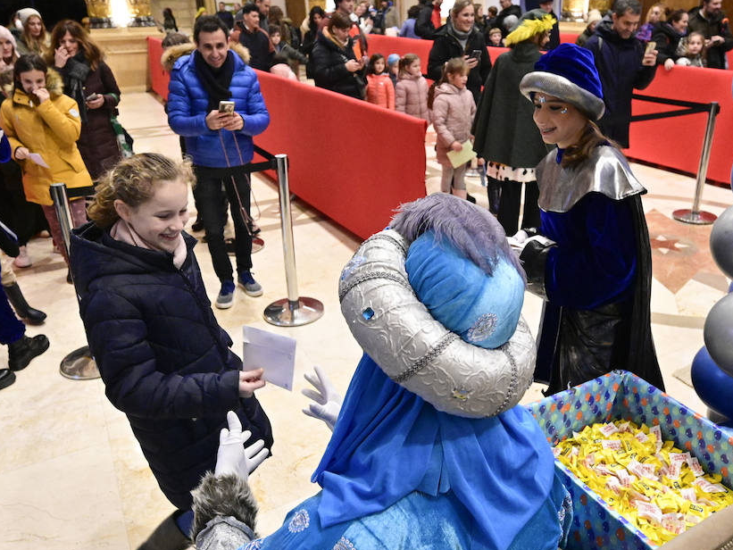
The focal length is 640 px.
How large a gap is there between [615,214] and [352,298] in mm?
1419

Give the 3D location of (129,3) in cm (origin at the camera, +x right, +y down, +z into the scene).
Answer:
(-509, -582, 1408)

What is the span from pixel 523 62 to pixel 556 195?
2.30 meters

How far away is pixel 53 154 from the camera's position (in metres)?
4.08

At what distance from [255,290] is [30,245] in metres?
2.28

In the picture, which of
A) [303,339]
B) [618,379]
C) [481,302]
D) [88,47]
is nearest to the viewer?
[481,302]

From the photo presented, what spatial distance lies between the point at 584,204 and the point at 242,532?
1.48 metres

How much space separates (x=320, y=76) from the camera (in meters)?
6.17

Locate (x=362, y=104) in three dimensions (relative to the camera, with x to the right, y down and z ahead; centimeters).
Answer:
(-2, -127, 482)

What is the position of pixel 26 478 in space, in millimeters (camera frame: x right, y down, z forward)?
(-1480, 888, 2812)

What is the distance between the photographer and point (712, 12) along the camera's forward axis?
7090mm

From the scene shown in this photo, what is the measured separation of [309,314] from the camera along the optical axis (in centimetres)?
411

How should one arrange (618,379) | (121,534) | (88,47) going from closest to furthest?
(618,379), (121,534), (88,47)

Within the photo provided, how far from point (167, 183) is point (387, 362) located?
997 mm

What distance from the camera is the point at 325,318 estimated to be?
13.4 feet

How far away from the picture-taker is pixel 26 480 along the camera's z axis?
110 inches

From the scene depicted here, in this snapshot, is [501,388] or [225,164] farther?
[225,164]

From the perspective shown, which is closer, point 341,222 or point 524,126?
point 524,126

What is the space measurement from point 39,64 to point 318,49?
9.46 ft

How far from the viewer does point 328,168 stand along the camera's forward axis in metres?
5.52

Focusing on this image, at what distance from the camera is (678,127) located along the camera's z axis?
651 cm

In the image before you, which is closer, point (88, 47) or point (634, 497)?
point (634, 497)

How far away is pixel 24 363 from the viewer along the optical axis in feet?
12.0
